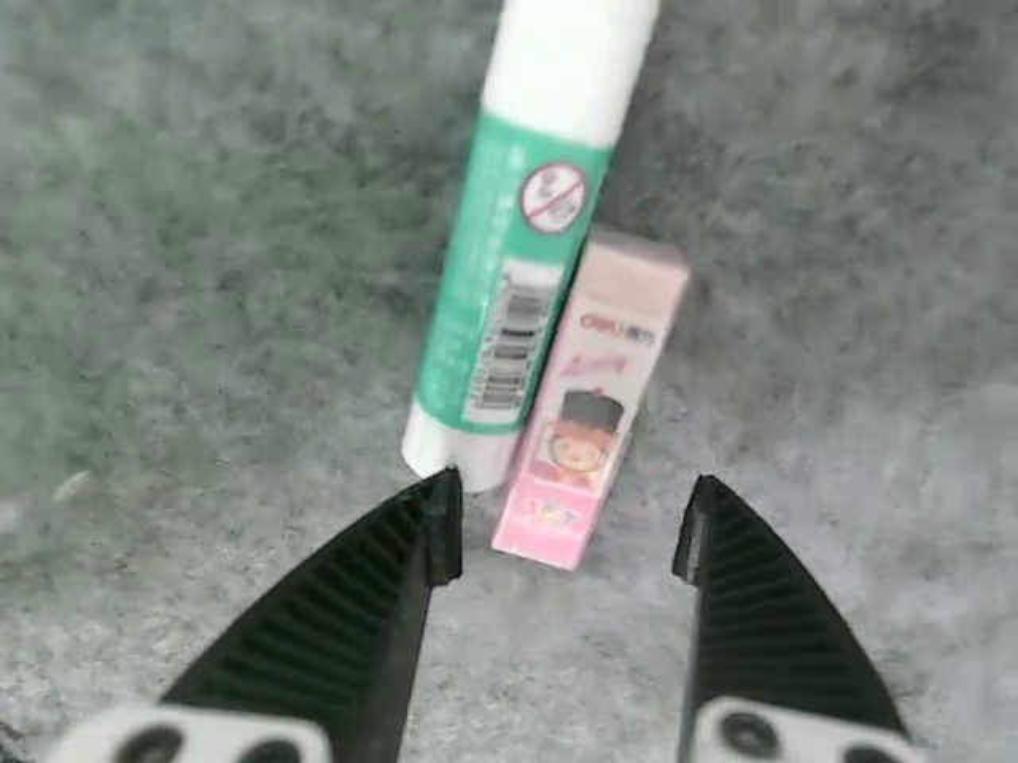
* **true width of the small pink box near (630, 282):** 17 mm
* **direct distance the small pink box near (630, 282)–the glue stick near (567, 56):** 33 mm
